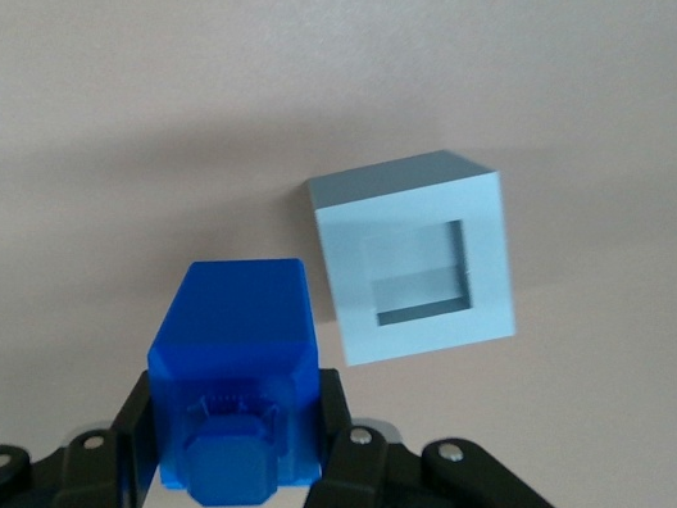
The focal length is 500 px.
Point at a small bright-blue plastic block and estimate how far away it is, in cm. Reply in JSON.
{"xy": [234, 352], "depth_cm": 13.7}
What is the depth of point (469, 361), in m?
0.35
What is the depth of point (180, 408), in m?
0.13
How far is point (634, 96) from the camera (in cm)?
30.4
